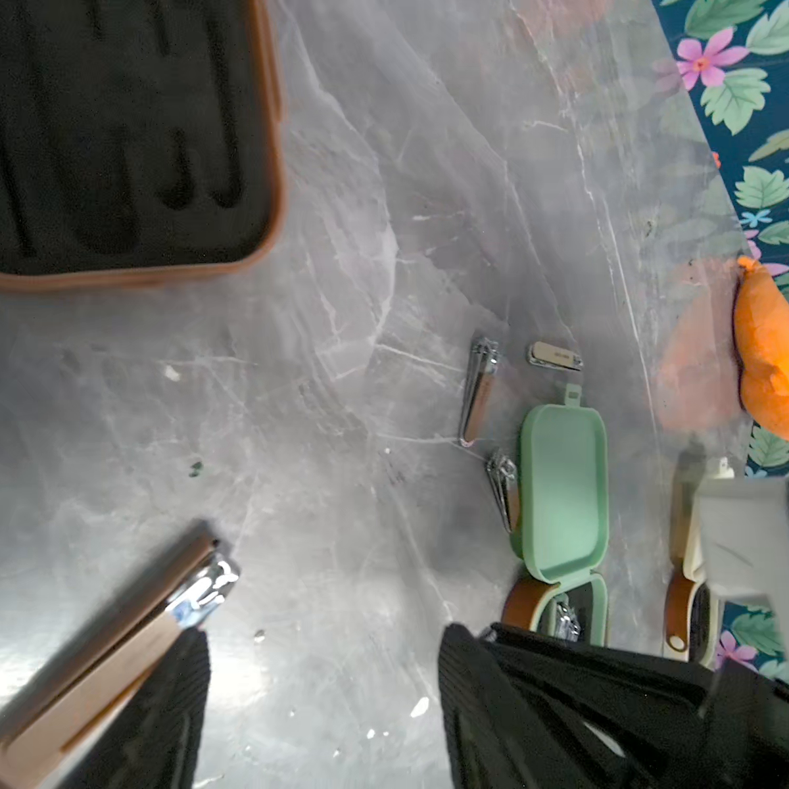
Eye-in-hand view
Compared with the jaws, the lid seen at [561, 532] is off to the right.
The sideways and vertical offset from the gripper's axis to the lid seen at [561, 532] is 17 cm right and 14 cm down.
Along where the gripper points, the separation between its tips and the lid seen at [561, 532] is 18 cm.
